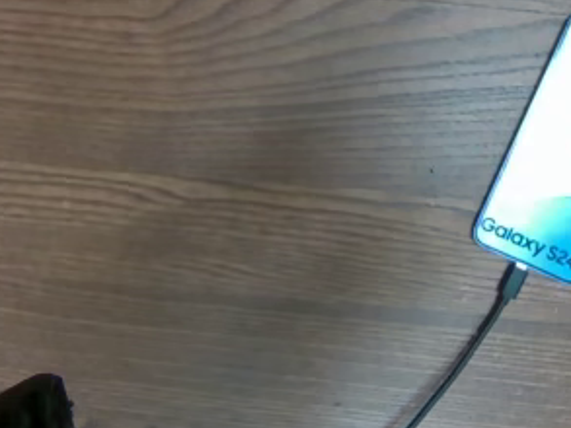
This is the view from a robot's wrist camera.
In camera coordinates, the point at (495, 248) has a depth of 38.2 centimeters.
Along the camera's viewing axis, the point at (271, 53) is 39.8 centimeters out.
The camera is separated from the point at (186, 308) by 42.2 centimeters.
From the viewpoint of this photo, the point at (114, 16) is 41.0 centimeters away.
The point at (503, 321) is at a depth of 39.3 centimeters.
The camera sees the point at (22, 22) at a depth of 41.9 centimeters.
